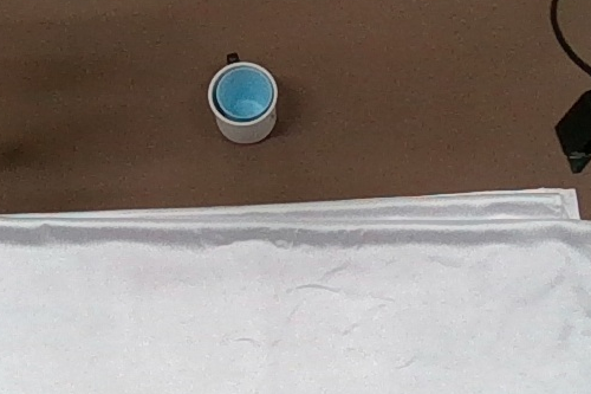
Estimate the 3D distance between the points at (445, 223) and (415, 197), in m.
0.056
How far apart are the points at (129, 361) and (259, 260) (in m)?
0.217
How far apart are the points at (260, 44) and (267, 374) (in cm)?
48.9
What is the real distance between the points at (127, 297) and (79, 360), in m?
0.101
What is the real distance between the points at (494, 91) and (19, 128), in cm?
70.7
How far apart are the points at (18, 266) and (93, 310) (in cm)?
12.5
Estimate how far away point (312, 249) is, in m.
1.067
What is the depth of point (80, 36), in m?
1.209
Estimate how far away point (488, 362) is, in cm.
101.6
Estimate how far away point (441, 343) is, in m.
1.028
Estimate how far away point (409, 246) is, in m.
1.066
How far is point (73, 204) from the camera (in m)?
1.115
